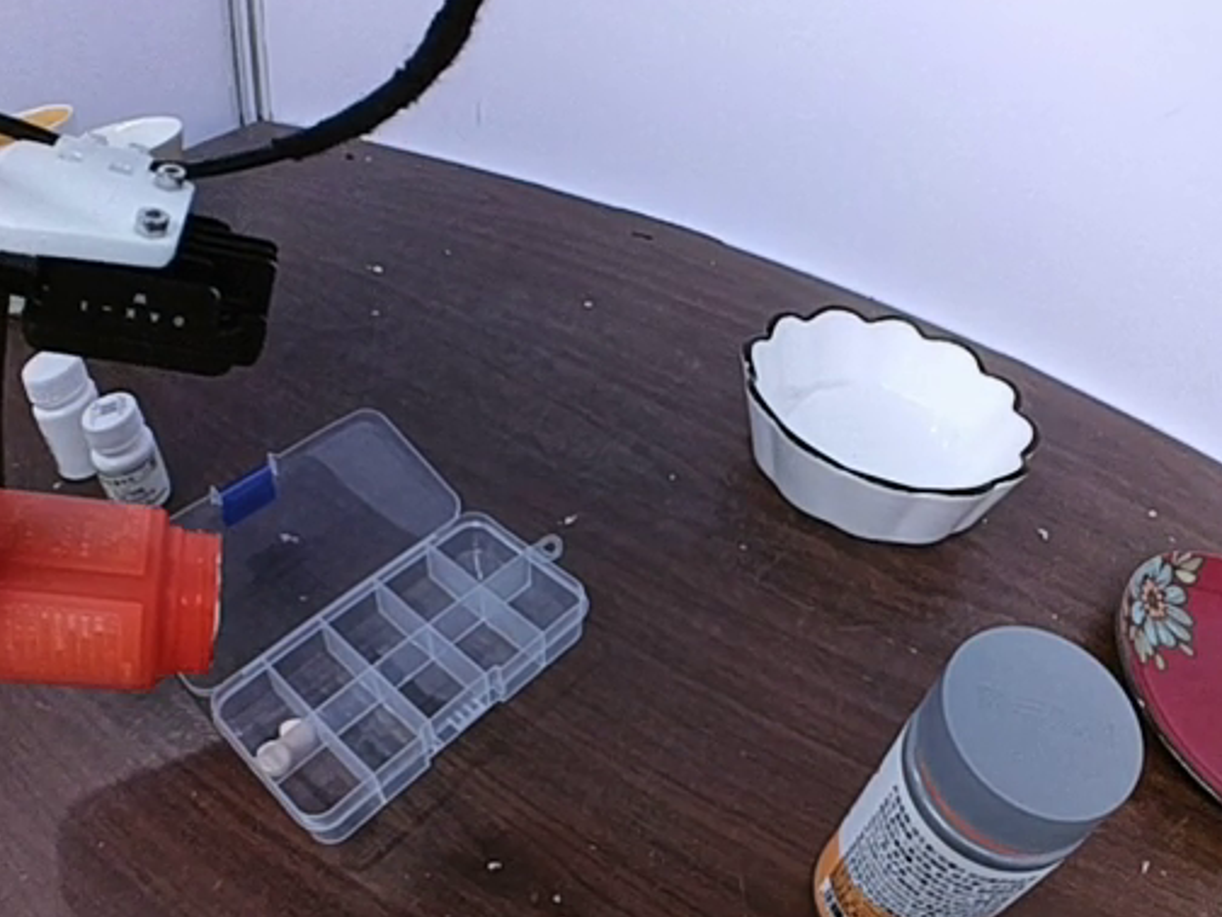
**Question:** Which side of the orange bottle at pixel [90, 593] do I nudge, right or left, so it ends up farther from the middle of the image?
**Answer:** right

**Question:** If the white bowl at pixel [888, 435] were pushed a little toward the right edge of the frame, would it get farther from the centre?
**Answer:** yes

